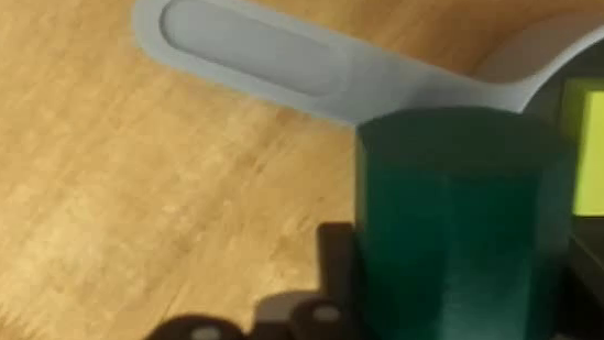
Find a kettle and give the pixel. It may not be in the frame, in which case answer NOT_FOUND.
NOT_FOUND
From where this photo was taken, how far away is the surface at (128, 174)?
23.8 cm.
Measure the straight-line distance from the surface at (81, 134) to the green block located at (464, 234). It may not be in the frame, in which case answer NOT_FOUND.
13.3 cm.
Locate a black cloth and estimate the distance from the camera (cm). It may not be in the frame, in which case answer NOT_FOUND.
NOT_FOUND
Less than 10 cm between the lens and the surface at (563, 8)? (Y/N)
N.
